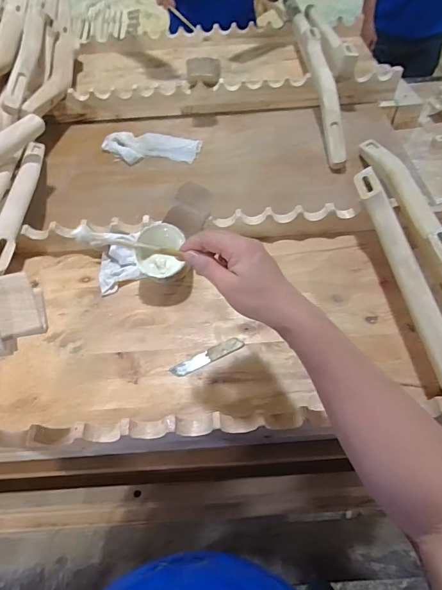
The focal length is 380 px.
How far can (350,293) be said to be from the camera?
1.832ft

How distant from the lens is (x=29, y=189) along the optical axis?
648 millimetres

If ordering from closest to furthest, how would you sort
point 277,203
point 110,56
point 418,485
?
point 418,485 → point 277,203 → point 110,56

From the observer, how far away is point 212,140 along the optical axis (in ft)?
2.771

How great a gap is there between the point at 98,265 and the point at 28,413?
0.807 feet

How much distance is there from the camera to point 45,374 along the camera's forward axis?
1.677 feet

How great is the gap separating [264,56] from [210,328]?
0.854 metres

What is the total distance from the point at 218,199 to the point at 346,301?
328 mm

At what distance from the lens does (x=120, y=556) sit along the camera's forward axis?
0.553m

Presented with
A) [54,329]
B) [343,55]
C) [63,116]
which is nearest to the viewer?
[54,329]

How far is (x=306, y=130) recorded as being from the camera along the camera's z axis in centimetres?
83.1

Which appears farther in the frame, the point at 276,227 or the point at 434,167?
the point at 434,167

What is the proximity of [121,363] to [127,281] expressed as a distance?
13.7 cm

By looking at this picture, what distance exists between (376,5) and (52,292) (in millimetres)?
1562

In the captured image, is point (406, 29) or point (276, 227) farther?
point (406, 29)

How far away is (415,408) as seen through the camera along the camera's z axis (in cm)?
31.5

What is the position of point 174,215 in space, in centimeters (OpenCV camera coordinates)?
(-7.3, -12.5, 60.1)

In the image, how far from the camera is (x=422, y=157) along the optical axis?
1019 millimetres

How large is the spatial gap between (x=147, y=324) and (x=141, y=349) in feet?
0.125

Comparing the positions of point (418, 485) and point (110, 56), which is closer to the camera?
point (418, 485)

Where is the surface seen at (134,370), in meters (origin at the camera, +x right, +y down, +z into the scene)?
(-0.115, 0.100, 0.511)

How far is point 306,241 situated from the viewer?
622 millimetres

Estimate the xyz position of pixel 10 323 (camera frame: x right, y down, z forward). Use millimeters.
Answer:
(-160, 22, 291)
